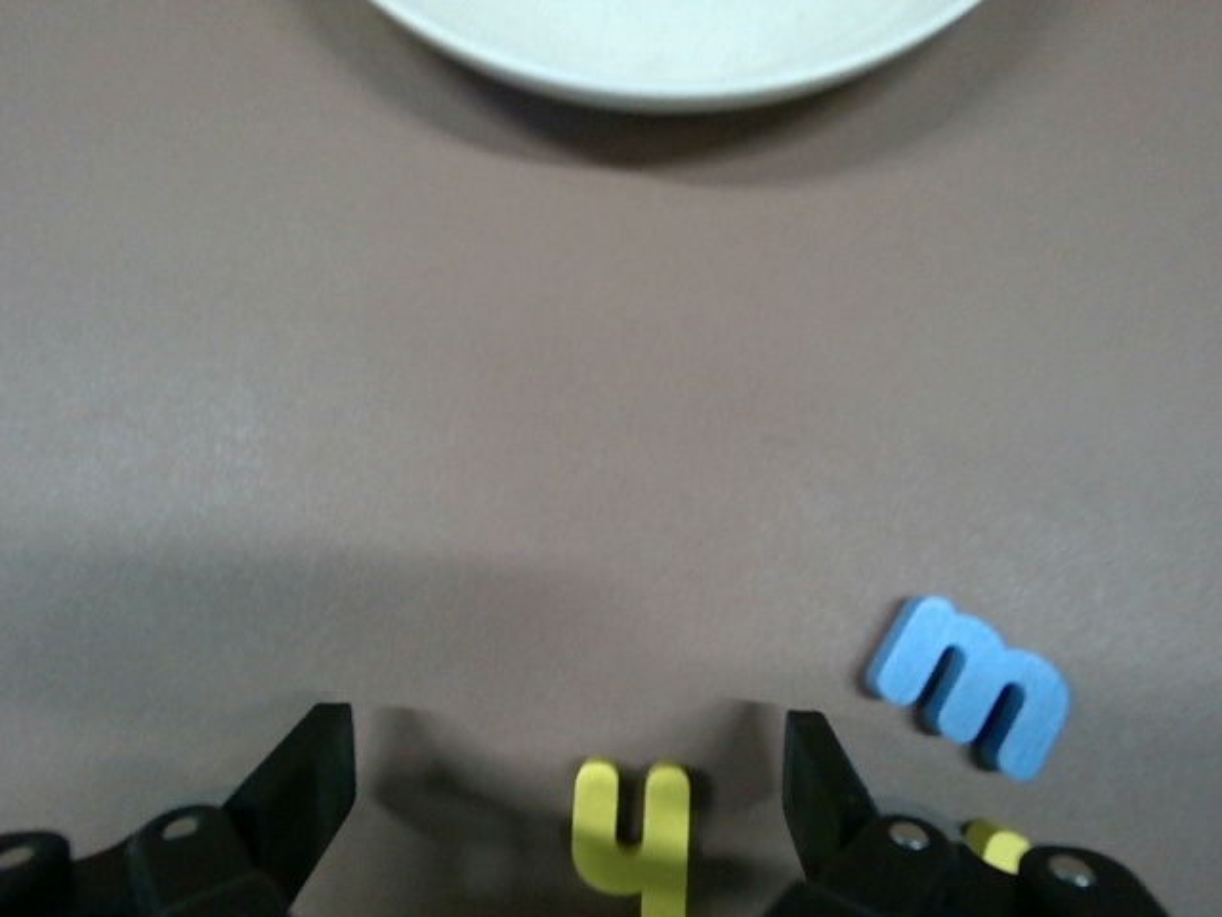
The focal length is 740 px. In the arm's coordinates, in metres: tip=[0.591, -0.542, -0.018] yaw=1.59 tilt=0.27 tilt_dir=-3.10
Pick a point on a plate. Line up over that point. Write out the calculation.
Plate: pixel (631, 56)
Going straight down, the gripper lands at: (570, 746)
Offset right in the picture ~ 0.017 m
Offset up in the picture ~ 0.162 m
Picture right, in the arm's axes = (cos(yaw), sin(yaw)) = (cos(1.59), sin(1.59)) = (-0.019, 1.000)
Picture up, in the arm's axes = (-sin(yaw), cos(yaw)) = (-1.000, -0.019)
Move = offset right * picture right + offset up * picture up = 0.017 * (-0.019, 1.000) + 0.162 * (-1.000, -0.019) = (-0.162, 0.014) m
New position = tip + move = (0.591, -0.542) + (-0.162, 0.014) = (0.429, -0.528) m
Distance to move = sqrt((-0.162)**2 + 0.014**2) = 0.163 m
Already lined up (within 0.02 m)? 0.163 >= 0.02, so no
